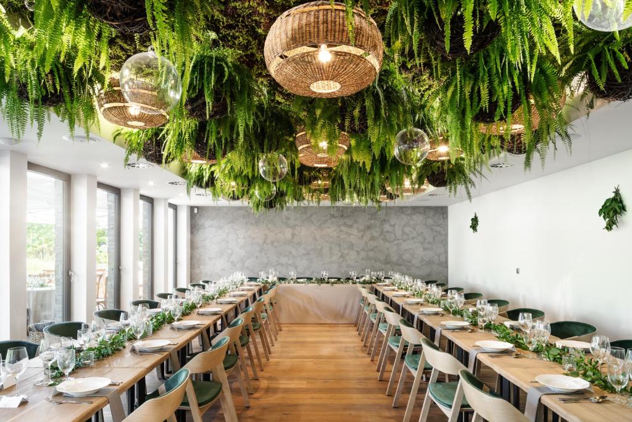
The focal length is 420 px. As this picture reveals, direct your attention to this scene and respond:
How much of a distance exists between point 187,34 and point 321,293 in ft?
26.2

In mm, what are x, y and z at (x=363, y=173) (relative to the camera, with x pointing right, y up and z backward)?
(615, 476, -5457)

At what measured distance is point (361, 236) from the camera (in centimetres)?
1254

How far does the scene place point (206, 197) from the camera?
406 inches

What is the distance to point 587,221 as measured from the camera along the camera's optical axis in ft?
19.3

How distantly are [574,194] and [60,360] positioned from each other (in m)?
6.55

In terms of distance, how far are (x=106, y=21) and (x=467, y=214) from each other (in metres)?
10.3

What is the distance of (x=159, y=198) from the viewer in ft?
34.1

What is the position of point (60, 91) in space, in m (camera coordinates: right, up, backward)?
(-1.43, 0.67, -2.38)

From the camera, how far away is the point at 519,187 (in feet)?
26.0

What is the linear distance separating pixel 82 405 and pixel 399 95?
2.79m

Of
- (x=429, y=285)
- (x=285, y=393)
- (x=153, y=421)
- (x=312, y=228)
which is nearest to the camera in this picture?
(x=153, y=421)

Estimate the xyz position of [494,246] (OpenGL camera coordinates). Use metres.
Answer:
(3.76, -0.76, -8.98)

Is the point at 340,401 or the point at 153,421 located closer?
the point at 153,421

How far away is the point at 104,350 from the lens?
10.4 ft

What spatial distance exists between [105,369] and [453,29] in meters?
2.93

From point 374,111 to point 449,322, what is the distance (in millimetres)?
2412

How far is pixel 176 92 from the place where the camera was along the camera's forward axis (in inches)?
79.2

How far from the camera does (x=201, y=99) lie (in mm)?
2719

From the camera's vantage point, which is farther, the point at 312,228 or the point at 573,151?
the point at 312,228

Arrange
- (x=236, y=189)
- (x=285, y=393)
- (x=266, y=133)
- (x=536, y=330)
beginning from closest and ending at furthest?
(x=536, y=330) < (x=266, y=133) < (x=285, y=393) < (x=236, y=189)

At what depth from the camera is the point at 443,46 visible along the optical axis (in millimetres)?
1980

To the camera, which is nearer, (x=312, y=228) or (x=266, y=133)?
(x=266, y=133)
